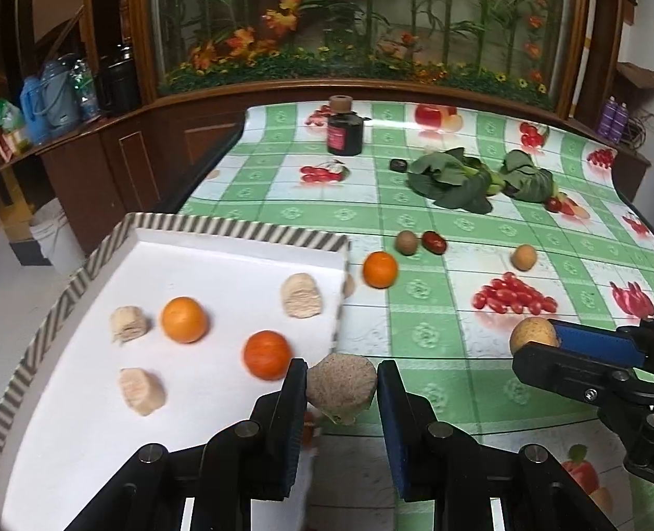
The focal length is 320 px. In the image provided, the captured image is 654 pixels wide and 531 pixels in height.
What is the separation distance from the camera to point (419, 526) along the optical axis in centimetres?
13.0

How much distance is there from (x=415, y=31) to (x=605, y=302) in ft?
4.078

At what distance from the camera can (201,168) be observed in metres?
0.443

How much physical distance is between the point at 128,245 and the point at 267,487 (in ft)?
0.989

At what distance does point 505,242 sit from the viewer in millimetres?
322

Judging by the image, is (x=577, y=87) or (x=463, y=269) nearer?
(x=463, y=269)

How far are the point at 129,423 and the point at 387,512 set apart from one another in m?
0.174

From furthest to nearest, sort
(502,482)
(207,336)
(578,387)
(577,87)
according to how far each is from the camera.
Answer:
1. (577,87)
2. (207,336)
3. (578,387)
4. (502,482)

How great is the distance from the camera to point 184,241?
29.1cm

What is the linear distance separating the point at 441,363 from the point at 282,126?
505 mm

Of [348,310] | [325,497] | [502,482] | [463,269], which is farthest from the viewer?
[463,269]

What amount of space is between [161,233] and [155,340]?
11.9 centimetres

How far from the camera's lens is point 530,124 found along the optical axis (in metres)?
0.483

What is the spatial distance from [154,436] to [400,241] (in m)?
0.260

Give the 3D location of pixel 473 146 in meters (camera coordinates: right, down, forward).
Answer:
(0.263, -0.223, 0.516)

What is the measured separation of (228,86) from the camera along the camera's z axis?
1.086m

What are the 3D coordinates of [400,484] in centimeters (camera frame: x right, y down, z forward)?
(1.8, 5.4, 6.4)

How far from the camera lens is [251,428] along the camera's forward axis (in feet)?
0.246

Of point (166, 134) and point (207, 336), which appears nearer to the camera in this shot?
point (207, 336)

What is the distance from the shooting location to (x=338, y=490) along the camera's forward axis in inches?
5.91

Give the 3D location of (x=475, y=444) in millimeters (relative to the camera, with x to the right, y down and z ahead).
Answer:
(37, 45, 65)

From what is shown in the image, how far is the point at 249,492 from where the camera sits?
62mm
